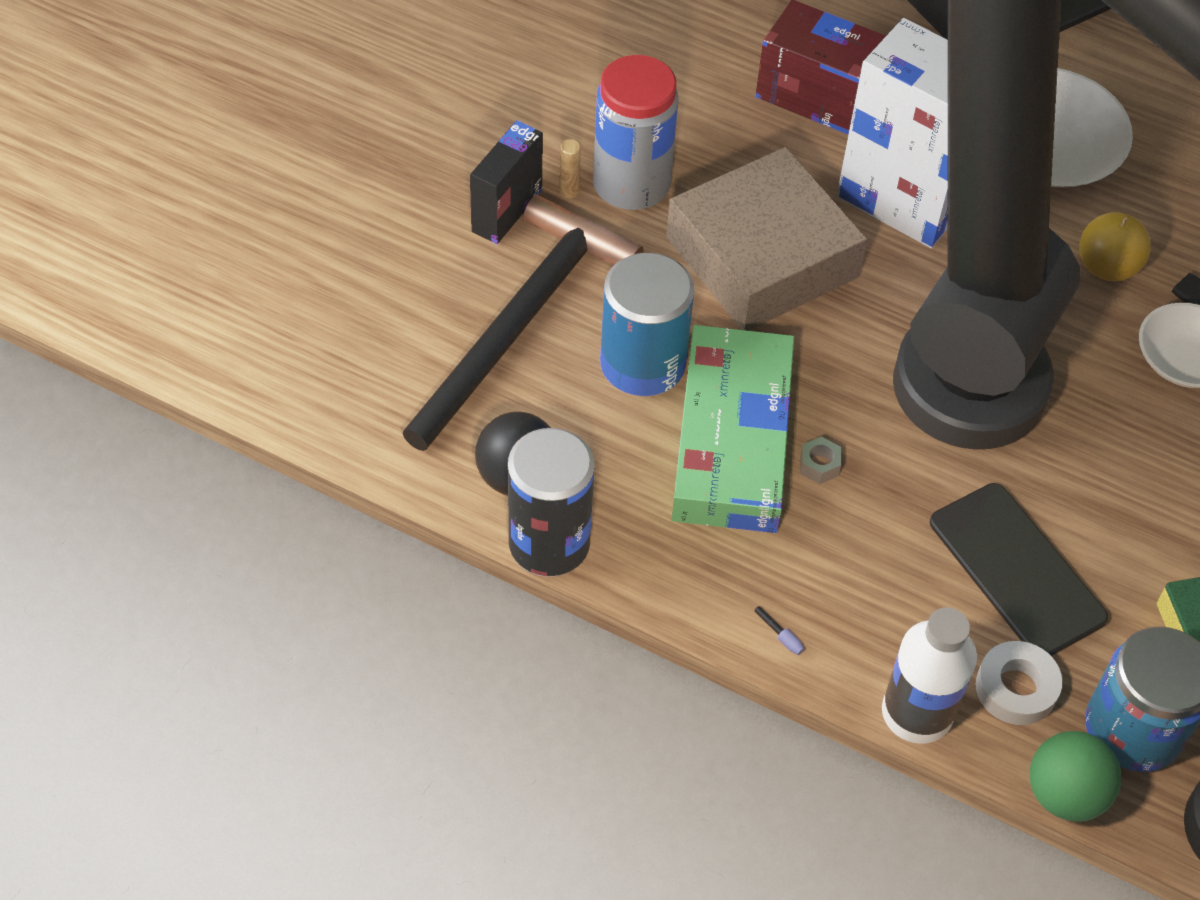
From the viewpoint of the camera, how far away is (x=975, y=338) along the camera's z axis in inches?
62.74

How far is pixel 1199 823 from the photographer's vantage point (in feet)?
4.845

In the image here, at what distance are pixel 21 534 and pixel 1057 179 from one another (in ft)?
4.124

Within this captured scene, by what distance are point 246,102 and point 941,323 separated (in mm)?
709

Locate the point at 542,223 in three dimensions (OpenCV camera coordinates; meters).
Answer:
(-0.052, -0.203, 1.799)

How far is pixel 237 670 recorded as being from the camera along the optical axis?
2264 millimetres

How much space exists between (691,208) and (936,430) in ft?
0.959

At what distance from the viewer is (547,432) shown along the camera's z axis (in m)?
1.544

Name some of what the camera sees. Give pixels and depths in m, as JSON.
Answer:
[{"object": "ball", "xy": [1075, 776], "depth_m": 1.461}, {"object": "box", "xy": [901, 135], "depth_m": 1.741}]

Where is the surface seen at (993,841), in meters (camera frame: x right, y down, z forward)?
(0.427, 0.425, 2.179)

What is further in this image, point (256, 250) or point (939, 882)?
point (939, 882)

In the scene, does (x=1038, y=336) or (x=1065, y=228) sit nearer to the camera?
(x=1038, y=336)

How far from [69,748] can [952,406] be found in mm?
1085

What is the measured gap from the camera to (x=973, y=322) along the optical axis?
1581 millimetres

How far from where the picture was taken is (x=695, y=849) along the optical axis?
2162mm

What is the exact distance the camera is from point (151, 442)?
7.983 ft

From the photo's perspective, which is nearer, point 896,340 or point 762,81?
point 896,340

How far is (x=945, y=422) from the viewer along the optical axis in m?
1.674
